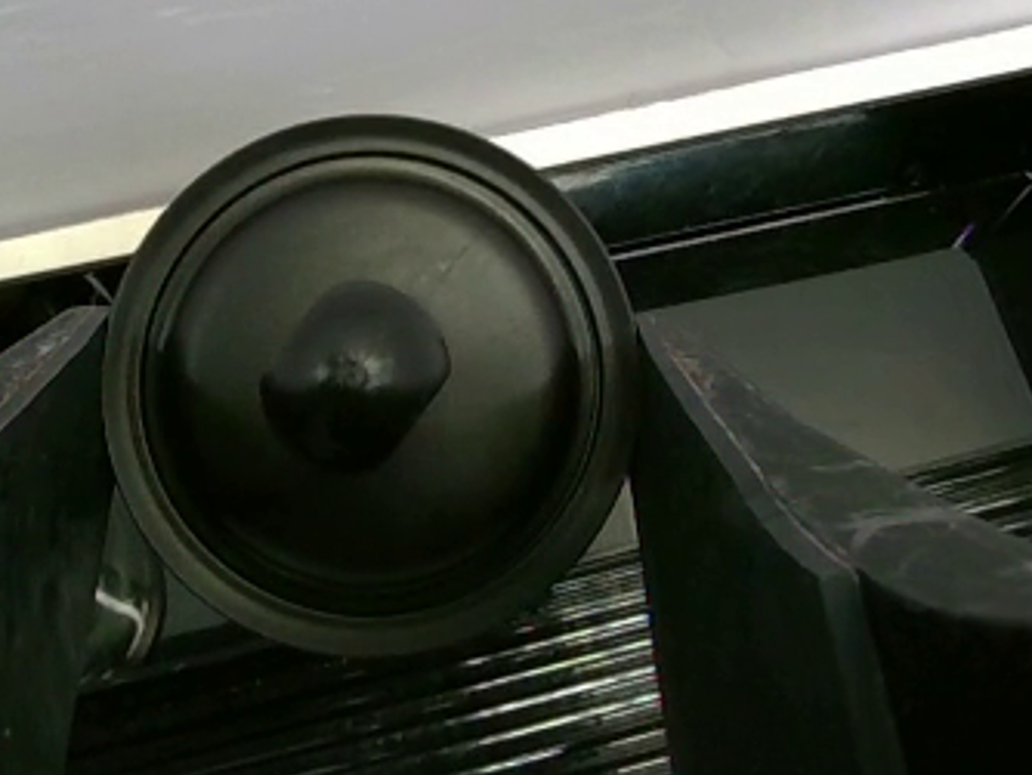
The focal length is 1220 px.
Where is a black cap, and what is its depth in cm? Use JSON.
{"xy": [369, 353], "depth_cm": 12.4}
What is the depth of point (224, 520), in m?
0.133
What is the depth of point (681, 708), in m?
0.120
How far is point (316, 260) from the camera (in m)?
0.135
